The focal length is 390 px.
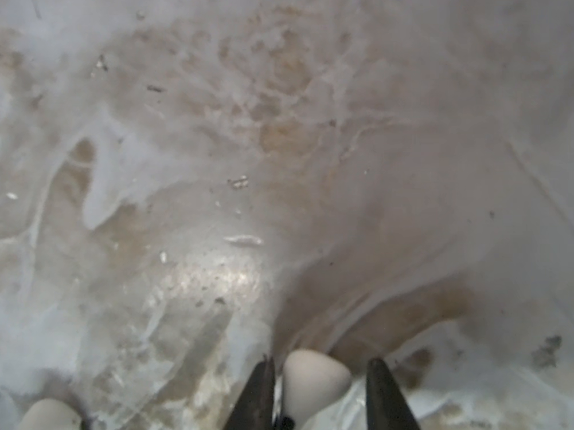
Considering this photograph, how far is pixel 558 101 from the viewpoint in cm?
7.1

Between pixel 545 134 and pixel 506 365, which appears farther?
pixel 506 365

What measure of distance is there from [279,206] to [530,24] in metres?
0.063

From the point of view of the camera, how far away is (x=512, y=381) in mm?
97

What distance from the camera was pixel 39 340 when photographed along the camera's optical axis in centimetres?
11.9

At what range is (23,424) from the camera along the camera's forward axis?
11.6 centimetres

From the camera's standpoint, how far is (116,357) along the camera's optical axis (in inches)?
4.58

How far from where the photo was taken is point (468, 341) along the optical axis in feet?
0.312

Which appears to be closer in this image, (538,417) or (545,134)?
(545,134)

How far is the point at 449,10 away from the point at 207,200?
0.214 ft

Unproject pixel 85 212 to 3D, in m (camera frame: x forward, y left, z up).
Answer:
(0.101, 0.049, 0.001)

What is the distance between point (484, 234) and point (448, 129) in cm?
2.4

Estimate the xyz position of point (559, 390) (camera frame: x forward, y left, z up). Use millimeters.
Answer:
(96, -68, -40)

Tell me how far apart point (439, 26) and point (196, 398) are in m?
0.109

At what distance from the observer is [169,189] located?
0.094 metres

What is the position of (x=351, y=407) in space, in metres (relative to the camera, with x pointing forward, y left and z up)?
(0.109, -0.018, -0.047)

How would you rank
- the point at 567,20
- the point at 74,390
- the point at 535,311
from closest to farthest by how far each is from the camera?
the point at 567,20
the point at 535,311
the point at 74,390

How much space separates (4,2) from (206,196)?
58 millimetres

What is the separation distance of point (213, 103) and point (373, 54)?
36mm

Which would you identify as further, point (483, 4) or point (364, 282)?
point (364, 282)

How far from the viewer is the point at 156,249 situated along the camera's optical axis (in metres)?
0.101

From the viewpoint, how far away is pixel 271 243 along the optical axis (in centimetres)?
9.5

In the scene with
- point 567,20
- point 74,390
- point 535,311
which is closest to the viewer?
point 567,20
